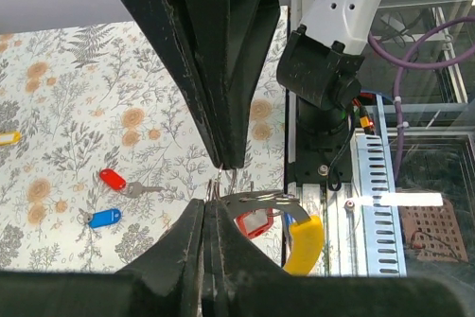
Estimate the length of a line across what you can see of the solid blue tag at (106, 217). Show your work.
True size ~ 4.6 cm
Opposite edges: (89, 222), (120, 214)
Size in the image = sqrt((120 - 89)**2 + (222 - 214)**2) = 32 px
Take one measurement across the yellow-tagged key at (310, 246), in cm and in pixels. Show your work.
True size ~ 1.7 cm
Opposite edges: (292, 243), (322, 248)
Size in the image = sqrt((322 - 292)**2 + (248 - 243)**2) = 30 px
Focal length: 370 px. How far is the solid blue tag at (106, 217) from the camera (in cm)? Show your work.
Depth = focal length * true size / size in the image = 370 * 4.6 / 32 = 53.2 cm
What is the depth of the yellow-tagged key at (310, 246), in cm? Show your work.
Depth = focal length * true size / size in the image = 370 * 1.7 / 30 = 21.0 cm
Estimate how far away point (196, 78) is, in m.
0.14
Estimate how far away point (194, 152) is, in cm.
53.8
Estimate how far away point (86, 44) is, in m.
0.72
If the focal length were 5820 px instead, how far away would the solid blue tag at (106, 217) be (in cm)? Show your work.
Depth = focal length * true size / size in the image = 5820 * 4.6 / 32 = 836.6 cm
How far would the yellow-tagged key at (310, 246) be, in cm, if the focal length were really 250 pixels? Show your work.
Depth = focal length * true size / size in the image = 250 * 1.7 / 30 = 14.2 cm
